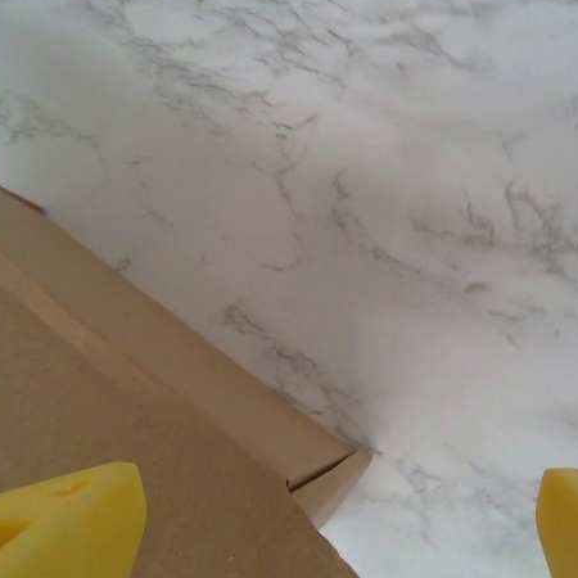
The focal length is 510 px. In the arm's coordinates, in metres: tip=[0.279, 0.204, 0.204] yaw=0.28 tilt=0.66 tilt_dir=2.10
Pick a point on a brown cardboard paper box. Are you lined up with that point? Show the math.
Brown cardboard paper box: at (59, 371)
Where the gripper would land if it went straight down: (410, 433)
Gap right in the picture ~ -0.083 m
Gap up in the picture ~ 0.024 m
Picture right, in the arm's axes = (cos(yaw), sin(yaw)) = (cos(0.28), sin(0.28)) = (0.961, 0.276)
Picture up, in the arm's axes = (-sin(yaw), cos(yaw)) = (-0.276, 0.961)
Move = gap right * picture right + gap up * picture up = -0.083 * (0.961, 0.276) + 0.024 * (-0.276, 0.961) = (-0.086, 0.000) m
New position = tip + move = (0.279, 0.204) + (-0.086, 0.000) = (0.193, 0.204) m
Length of the move = sqrt((-0.086)**2 + 0.000**2) = 0.086 m
Lined up (within 0.02 m)? 0.086 >= 0.02, so no
